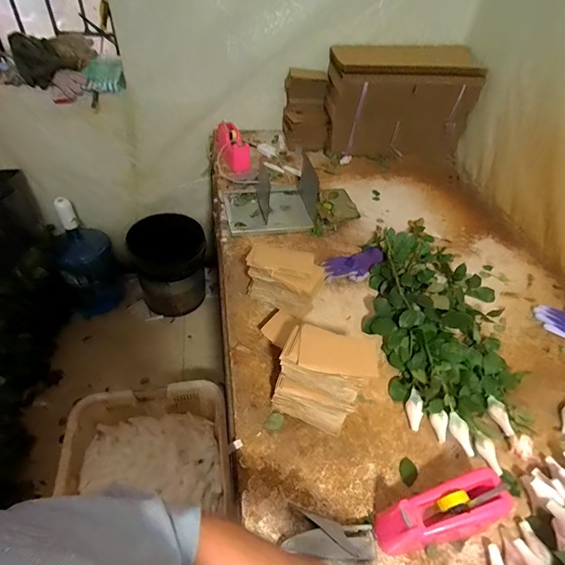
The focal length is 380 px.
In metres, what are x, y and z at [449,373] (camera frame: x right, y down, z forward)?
(0.358, 0.194, 0.808)

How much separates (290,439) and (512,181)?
1.179m

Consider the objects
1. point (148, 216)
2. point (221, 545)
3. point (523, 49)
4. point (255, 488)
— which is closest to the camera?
point (221, 545)

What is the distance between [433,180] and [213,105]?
3.025 feet

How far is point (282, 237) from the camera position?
1148 millimetres

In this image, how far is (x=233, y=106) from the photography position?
1.533 metres

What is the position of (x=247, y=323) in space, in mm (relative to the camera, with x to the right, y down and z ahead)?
(-85, 99, 901)

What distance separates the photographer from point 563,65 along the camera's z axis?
3.746 ft

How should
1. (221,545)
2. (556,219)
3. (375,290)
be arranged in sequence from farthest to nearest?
1. (556,219)
2. (375,290)
3. (221,545)

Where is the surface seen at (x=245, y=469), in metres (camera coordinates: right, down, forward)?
(-0.066, 0.335, 0.679)

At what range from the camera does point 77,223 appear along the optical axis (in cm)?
153.8

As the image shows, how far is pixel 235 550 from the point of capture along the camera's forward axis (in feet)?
1.192

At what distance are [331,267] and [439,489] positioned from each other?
1.910 ft

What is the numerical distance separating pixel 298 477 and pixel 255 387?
0.622ft

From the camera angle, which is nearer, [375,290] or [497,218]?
[375,290]

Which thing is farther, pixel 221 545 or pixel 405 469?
pixel 405 469

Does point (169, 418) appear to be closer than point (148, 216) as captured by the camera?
Yes

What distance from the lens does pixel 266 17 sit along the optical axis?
1.349 metres

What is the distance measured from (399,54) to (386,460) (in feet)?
4.405

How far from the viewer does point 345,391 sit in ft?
2.147

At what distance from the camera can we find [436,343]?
85.4 cm

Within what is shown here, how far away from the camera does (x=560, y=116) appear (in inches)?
45.27

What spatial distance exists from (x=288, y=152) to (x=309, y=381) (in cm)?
109.1
